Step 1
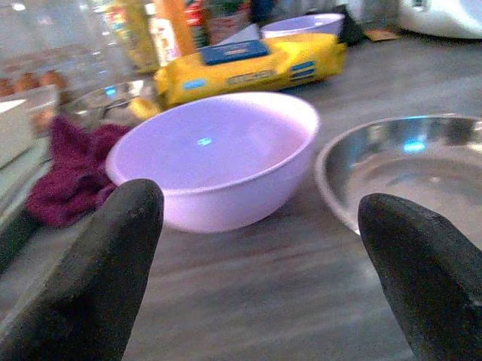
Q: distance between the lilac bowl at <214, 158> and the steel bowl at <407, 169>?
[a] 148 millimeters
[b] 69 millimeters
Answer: [a]
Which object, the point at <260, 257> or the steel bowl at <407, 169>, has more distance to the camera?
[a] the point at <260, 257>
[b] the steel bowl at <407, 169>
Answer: [b]
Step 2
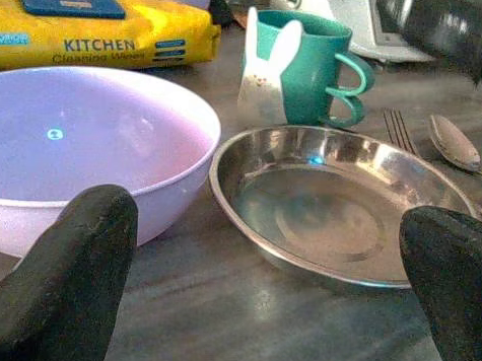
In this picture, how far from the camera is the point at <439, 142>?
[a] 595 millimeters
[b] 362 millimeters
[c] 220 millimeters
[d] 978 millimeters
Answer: [b]
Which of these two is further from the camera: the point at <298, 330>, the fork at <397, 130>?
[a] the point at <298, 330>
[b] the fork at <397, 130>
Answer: [b]
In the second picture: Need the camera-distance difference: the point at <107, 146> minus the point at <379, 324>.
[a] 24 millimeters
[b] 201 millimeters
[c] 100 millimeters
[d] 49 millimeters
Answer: [d]
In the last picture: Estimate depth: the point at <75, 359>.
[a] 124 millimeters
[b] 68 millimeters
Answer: [b]
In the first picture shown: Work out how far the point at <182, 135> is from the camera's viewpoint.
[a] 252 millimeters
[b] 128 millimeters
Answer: [a]
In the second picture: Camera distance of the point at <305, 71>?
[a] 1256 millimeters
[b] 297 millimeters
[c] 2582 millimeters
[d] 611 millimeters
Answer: [b]
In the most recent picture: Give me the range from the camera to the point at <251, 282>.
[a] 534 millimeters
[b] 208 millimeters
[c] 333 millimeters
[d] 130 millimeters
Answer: [b]
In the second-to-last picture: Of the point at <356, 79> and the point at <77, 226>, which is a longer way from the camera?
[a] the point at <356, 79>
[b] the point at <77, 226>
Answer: [a]
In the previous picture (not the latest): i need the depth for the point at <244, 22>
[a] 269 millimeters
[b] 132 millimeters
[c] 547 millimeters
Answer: [c]
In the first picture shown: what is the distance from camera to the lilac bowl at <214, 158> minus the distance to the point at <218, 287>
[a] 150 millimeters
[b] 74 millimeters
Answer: [b]
